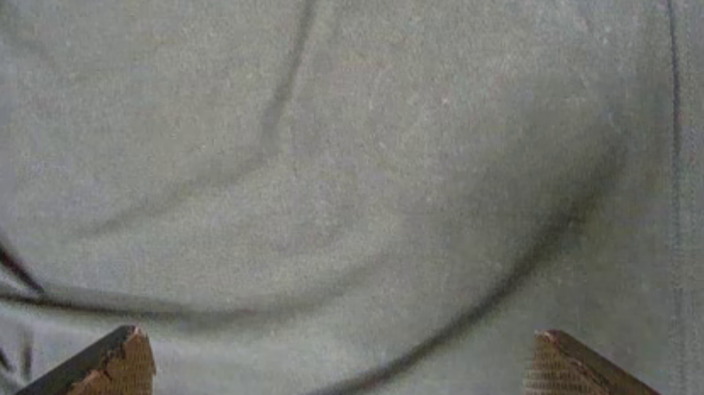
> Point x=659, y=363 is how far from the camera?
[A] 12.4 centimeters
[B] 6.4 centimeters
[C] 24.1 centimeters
C
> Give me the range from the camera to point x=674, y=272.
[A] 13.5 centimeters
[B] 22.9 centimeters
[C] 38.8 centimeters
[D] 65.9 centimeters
B
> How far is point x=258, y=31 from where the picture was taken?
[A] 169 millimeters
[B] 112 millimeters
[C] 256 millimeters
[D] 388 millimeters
C
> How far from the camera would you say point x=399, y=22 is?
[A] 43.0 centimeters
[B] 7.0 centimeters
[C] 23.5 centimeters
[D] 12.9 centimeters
C
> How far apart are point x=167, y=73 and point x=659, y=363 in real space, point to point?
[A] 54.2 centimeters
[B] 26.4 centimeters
B
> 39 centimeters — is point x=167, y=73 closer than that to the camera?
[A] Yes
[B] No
A
